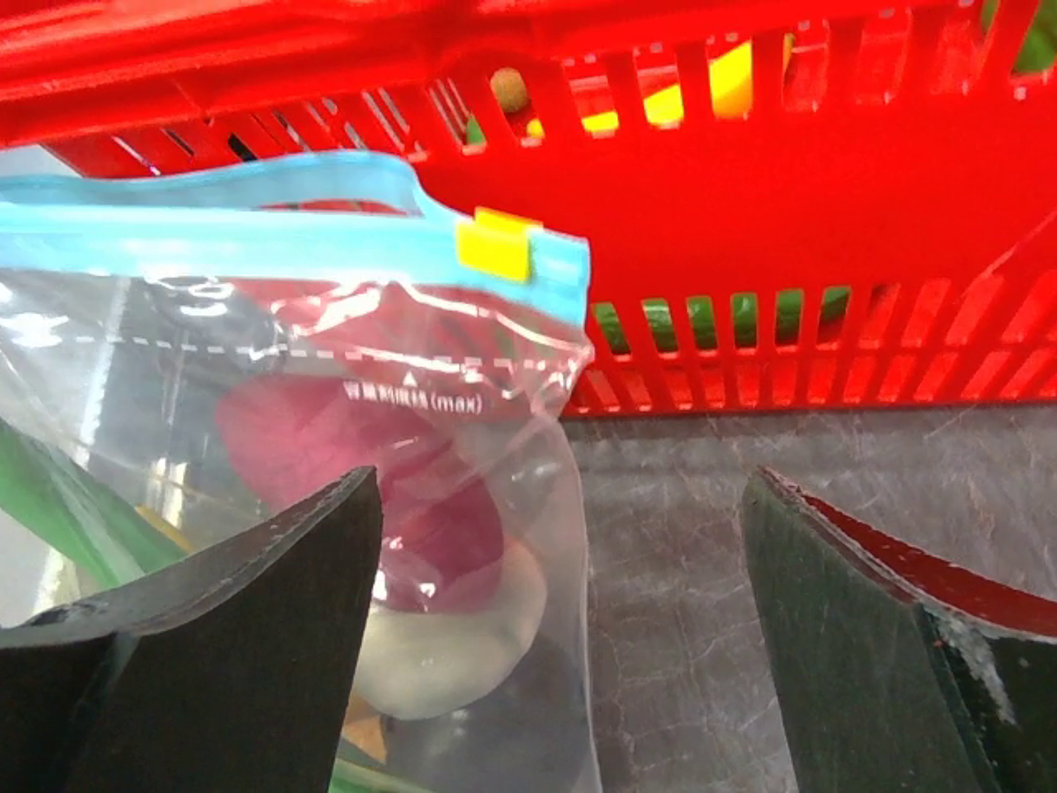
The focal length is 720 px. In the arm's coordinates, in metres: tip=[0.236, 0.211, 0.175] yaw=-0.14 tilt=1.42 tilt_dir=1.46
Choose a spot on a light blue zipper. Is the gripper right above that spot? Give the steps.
Light blue zipper: pixel (165, 227)
Going straight down, the gripper lands at: (648, 645)
Offset right in the picture ≈ -0.070 m
Offset up in the picture ≈ 0.041 m
Picture right, in the arm's axes = (cos(yaw), sin(yaw)) = (cos(-0.14), sin(-0.14)) = (0.990, -0.140)
Picture up, in the arm's axes = (-sin(yaw), cos(yaw)) = (0.140, 0.990)
Move = offset right × picture right + offset up × picture up = -0.070 × (0.990, -0.140) + 0.041 × (0.140, 0.990) = (-0.064, 0.050) m
Target = tip + move = (0.236, 0.211) + (-0.064, 0.050) = (0.172, 0.261) m
Distance to move = √((-0.064)² + 0.050²) = 0.081 m
Lined up (within 0.02 m)? 0.081 ≥ 0.02, so no
